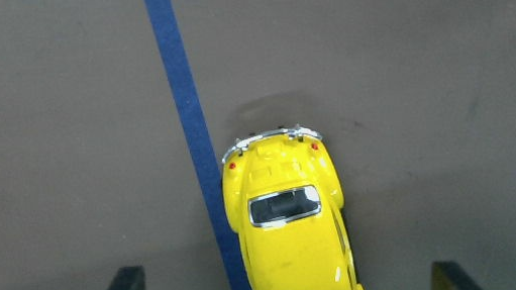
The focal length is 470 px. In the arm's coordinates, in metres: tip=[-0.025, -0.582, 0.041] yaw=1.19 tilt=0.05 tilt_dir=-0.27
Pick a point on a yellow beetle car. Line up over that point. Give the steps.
Yellow beetle car: pixel (293, 252)
Where the gripper would land: (284, 270)
Error right in the image ≈ 0.003 m
Error up in the image ≈ 0.006 m
Image right, in the arm's axes = (cos(yaw), sin(yaw)) = (cos(1.19), sin(1.19)) = (0.372, 0.928)
Image up, in the arm's axes = (-sin(yaw), cos(yaw)) = (-0.928, 0.372)
Move = error right × image right + error up × image up = 0.003 × (0.372, 0.928) + 0.006 × (-0.928, 0.372) = (-0.004, 0.005) m
New position = tip + move = (-0.025, -0.582) + (-0.004, 0.005) = (-0.029, -0.577) m
Length of the move = √((-0.004)² + 0.005²) = 0.006 m
Lined up to begin with (within 0.02 m)? 0.006 < 0.02, so yes
